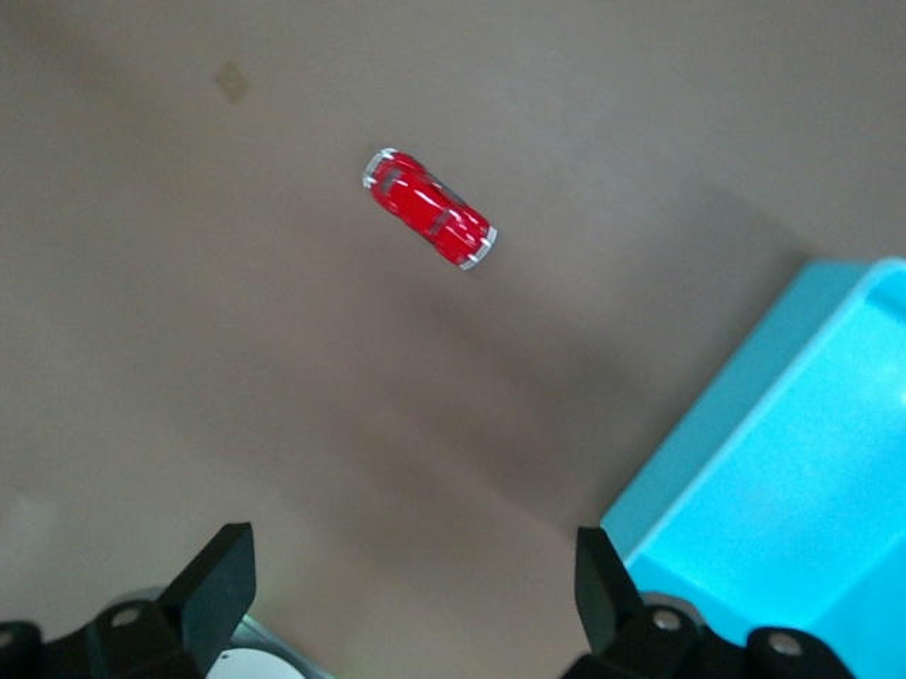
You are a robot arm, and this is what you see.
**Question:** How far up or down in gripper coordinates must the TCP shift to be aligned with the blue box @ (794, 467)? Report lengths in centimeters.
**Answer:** Down: 8.7 centimeters

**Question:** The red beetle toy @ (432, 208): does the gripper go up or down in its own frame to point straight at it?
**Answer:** Up

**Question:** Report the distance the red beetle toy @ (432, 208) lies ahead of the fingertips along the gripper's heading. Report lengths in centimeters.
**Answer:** 28.4 centimeters

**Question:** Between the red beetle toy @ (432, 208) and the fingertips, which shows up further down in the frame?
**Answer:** The fingertips

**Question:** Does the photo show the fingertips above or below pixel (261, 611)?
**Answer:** Above

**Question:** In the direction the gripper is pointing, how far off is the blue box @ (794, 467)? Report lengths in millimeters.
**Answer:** 302 millimeters

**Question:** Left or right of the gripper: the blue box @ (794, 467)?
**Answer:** Right

